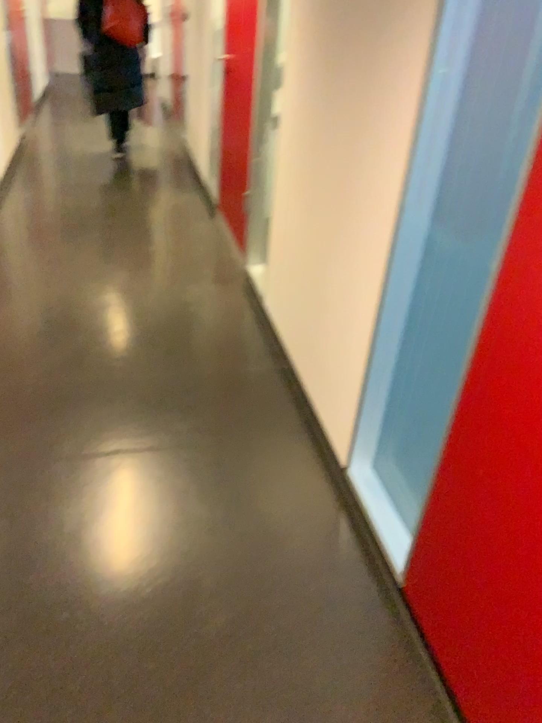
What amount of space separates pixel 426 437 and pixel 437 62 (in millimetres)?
935

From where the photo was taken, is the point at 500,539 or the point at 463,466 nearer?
the point at 500,539

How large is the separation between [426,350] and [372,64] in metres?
0.80

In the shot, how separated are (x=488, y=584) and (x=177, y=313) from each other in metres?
2.20

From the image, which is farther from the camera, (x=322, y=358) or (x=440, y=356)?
(x=322, y=358)

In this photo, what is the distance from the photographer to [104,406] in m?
2.40

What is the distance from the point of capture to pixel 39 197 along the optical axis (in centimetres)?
453

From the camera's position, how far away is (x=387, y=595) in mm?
1742

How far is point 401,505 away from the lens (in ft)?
5.76

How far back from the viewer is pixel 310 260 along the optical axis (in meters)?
2.27

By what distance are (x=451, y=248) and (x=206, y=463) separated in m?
1.15

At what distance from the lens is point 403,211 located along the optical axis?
5.19 ft

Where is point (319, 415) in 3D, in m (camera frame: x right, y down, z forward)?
(0.18, 0.23, 2.26)

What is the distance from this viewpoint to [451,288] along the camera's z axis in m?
1.53

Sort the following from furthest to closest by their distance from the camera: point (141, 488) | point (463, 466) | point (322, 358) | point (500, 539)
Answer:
point (322, 358) → point (141, 488) → point (463, 466) → point (500, 539)

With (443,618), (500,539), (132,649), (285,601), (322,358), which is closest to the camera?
(500,539)

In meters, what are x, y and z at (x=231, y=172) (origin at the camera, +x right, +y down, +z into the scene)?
(-0.23, -1.09, 3.63)

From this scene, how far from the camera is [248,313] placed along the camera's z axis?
318 cm

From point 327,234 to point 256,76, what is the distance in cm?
142

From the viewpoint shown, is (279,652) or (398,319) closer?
(279,652)

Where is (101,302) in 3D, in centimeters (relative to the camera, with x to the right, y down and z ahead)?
(-88, -27, 316)

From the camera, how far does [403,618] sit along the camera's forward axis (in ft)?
5.50

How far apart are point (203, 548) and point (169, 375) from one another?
950 mm
